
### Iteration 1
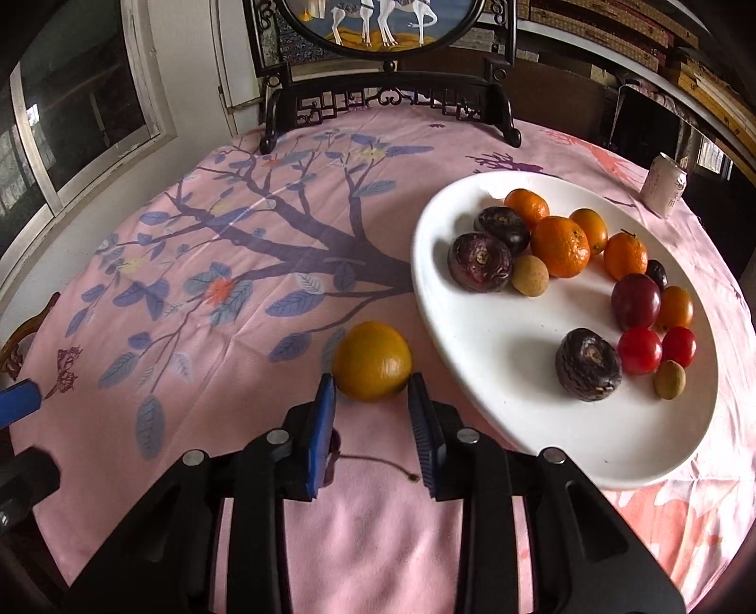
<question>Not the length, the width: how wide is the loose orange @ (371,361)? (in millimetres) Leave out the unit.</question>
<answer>34</answer>

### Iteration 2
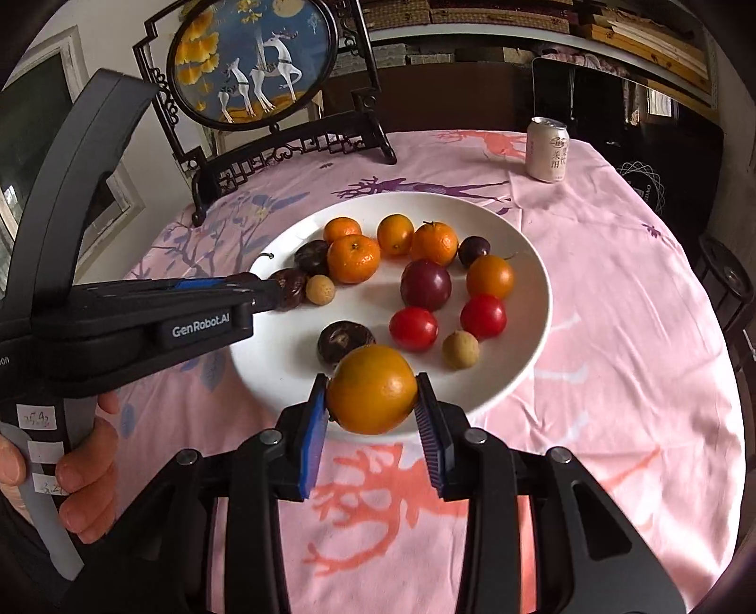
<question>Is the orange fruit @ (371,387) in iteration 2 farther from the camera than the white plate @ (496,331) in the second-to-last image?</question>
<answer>Nope</answer>
